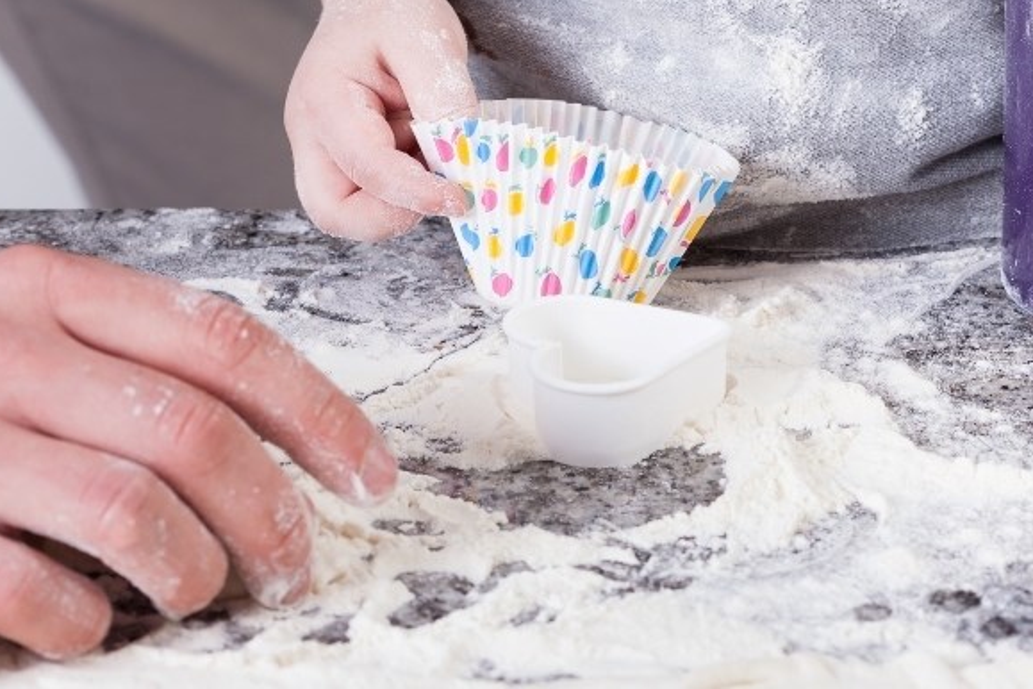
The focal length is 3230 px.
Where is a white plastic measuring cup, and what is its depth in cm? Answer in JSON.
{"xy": [611, 375], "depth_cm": 76.6}
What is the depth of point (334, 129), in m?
0.816
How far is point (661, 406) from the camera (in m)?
0.747
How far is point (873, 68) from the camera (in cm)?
82.5
